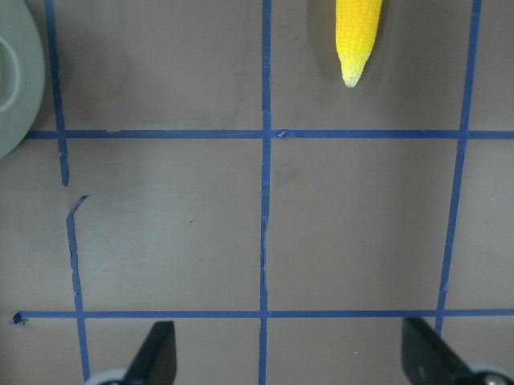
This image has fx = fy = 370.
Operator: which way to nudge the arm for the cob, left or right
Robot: right
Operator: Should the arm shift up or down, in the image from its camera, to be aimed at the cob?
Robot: up
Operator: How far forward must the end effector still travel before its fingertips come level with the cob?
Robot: 9.4 in
